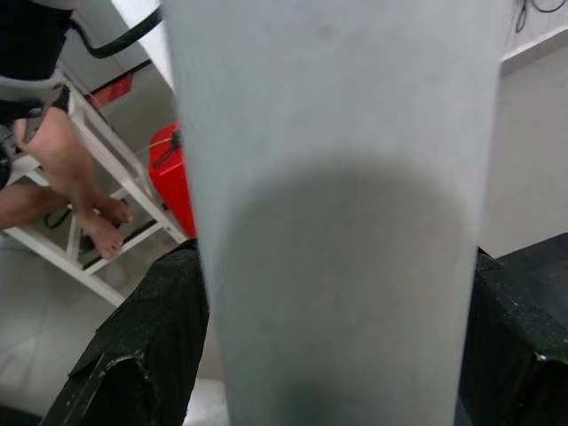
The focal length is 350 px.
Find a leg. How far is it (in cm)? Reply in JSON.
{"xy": [24, 203], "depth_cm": 89.7}
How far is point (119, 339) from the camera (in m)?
0.06
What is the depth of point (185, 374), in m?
0.07
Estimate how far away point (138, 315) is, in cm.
6.5
